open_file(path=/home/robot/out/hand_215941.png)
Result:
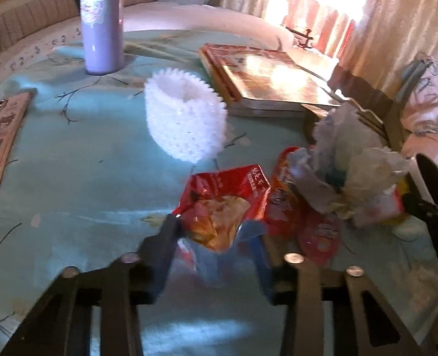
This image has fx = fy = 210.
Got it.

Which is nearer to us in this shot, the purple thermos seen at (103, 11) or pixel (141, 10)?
Of pixel (141, 10) and the purple thermos seen at (103, 11), the one nearer the lens is the purple thermos seen at (103, 11).
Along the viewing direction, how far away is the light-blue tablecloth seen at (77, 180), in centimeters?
In camera coordinates, the light-blue tablecloth seen at (77, 180) has a depth of 14.5 centimetres.
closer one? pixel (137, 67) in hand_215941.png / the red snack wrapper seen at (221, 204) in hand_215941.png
Of pixel (137, 67) in hand_215941.png and the red snack wrapper seen at (221, 204) in hand_215941.png, the shallower in depth is the red snack wrapper seen at (221, 204) in hand_215941.png.
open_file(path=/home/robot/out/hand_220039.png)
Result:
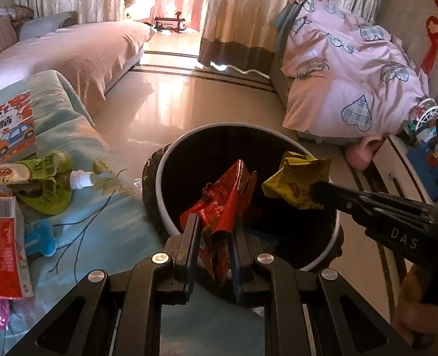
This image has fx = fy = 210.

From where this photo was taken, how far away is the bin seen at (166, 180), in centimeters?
The distance between the camera and the bin seen at (166, 180) comes out to 20.7 centimetres.
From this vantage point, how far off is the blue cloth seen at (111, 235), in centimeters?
In camera coordinates, the blue cloth seen at (111, 235) has a depth of 16.8 centimetres.
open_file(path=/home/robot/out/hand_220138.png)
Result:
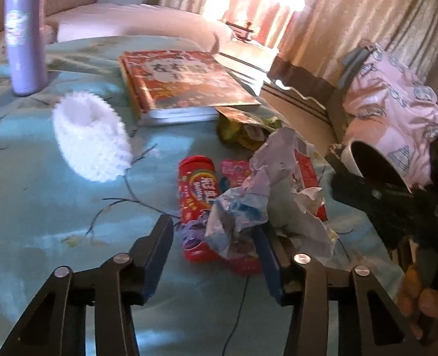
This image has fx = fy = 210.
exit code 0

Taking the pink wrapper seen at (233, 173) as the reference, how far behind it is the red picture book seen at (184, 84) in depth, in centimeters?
How much farther the red picture book seen at (184, 84) is than the pink wrapper seen at (233, 173) from the camera: 5.5 centimetres.
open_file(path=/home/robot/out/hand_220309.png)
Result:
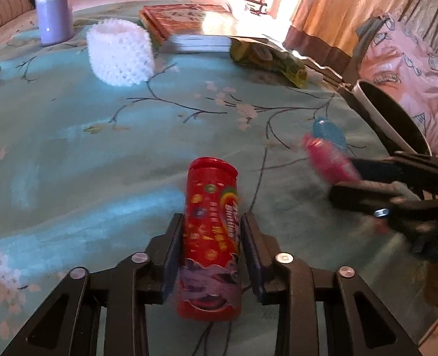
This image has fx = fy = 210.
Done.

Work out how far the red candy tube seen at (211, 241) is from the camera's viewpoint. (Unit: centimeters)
The distance from the camera to the red candy tube seen at (211, 241) is 9.7 centimetres.
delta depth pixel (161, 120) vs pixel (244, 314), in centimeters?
The camera's distance to pixel (161, 120) is greater than its distance to pixel (244, 314) by 6.4 centimetres.
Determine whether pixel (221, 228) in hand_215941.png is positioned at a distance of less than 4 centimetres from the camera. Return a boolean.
False
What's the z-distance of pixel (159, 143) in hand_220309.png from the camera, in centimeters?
The depth at pixel (159, 143) in hand_220309.png is 15.4 centimetres.
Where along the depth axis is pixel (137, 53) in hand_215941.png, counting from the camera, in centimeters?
Pixel (137, 53) in hand_215941.png appears at a camera distance of 29.5 centimetres.
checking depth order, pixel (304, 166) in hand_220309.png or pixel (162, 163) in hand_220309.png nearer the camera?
Looking at pixel (304, 166) in hand_220309.png and pixel (162, 163) in hand_220309.png, the camera sits closer to pixel (162, 163) in hand_220309.png.
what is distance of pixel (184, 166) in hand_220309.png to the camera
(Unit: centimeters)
Pixel (184, 166) in hand_220309.png lies at roughly 14.8 centimetres from the camera.
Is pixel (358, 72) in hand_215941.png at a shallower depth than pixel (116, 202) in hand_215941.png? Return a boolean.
False
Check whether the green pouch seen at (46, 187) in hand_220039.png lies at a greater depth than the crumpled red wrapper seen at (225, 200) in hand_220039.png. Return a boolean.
True
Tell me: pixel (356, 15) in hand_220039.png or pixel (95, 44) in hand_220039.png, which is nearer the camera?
Depth-wise, of pixel (356, 15) in hand_220039.png and pixel (95, 44) in hand_220039.png, the nearer is pixel (95, 44) in hand_220039.png.
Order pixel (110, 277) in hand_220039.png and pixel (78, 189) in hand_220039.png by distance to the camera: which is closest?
In the depth comparison of pixel (110, 277) in hand_220039.png and pixel (78, 189) in hand_220039.png, the closer one is pixel (110, 277) in hand_220039.png.
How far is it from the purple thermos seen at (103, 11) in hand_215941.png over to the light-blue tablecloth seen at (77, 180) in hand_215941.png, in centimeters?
The vector from the purple thermos seen at (103, 11) in hand_215941.png to the light-blue tablecloth seen at (77, 180) in hand_215941.png has a length of 21.6 centimetres.
